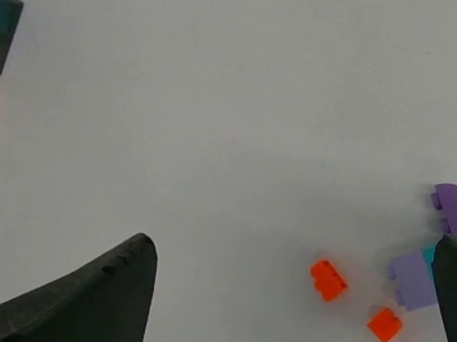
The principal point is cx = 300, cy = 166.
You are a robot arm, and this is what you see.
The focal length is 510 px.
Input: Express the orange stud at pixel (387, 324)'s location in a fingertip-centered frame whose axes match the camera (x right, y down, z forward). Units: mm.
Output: (55, 72, 158)
